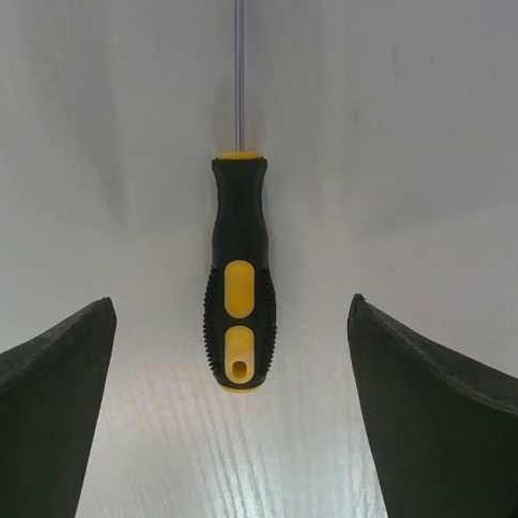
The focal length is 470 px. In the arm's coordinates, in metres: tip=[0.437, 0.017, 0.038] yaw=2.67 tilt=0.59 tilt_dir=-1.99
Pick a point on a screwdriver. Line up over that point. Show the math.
Screwdriver: at (240, 292)
Spot straight below the gripper: (230, 307)
Gap right in the picture ≈ 0.003 m
Gap up in the picture ≈ 0.005 m
Picture right, in the arm's axes = (cos(yaw), sin(yaw)) = (cos(2.67), sin(2.67)) = (-0.891, 0.454)
Picture up, in the arm's axes = (-sin(yaw), cos(yaw)) = (-0.454, -0.891)
Move = gap right × picture right + gap up × picture up = 0.003 × (-0.891, 0.454) + 0.005 × (-0.454, -0.891) = (-0.005, -0.003) m
Target = tip + move = (0.437, 0.017) + (-0.005, -0.003) = (0.432, 0.014) m
Length of the move = √((-0.005)² + (-0.003)²) = 0.006 m
Lined up before moving (within 0.02 m)? 0.006 < 0.02, so yes
